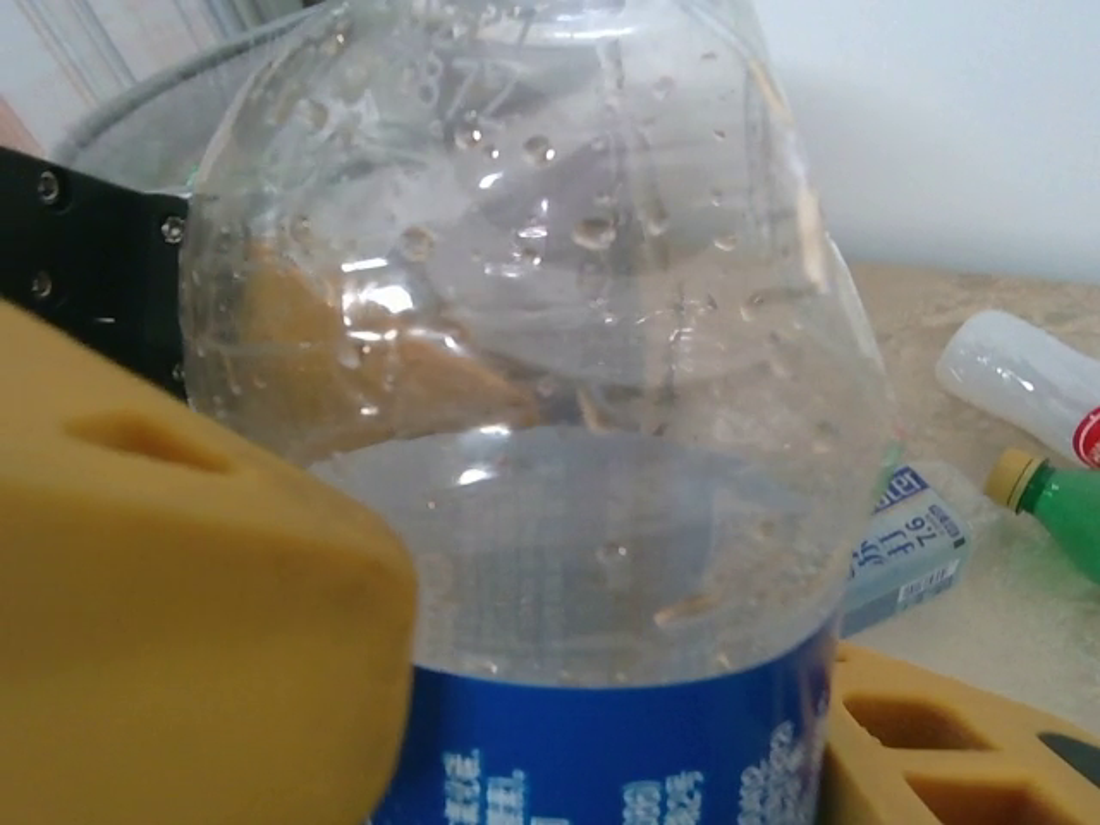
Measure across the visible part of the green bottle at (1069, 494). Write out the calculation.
Physical size ≈ 3.5 cm
Edge pixels: (1044, 527), (1090, 469)
Size in the image = √((1090 − 1044)² + (527 − 469)²) = 74 px
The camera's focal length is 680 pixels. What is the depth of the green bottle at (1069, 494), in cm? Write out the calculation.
Depth = focal length × physical size ÷ size in the image = 680 × 3.5 ÷ 74 = 32.2 cm
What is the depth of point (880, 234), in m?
0.55
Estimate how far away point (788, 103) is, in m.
0.52
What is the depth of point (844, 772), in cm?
6.1
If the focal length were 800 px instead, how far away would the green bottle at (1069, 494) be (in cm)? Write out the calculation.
Depth = focal length × physical size ÷ size in the image = 800 × 3.5 ÷ 74 = 37.8 cm
